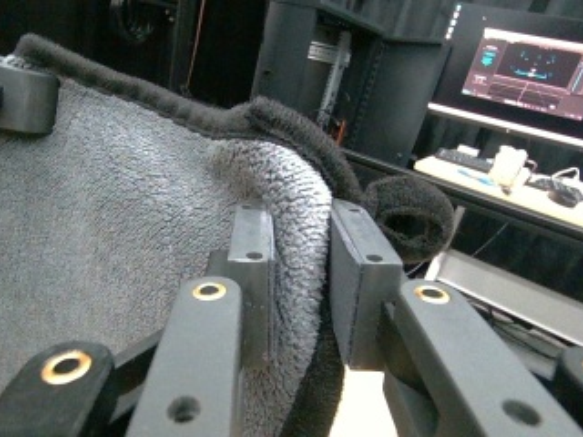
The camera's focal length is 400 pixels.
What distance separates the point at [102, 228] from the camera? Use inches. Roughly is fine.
Approximately 5 in

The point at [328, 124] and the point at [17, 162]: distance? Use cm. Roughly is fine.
Approximately 198 cm

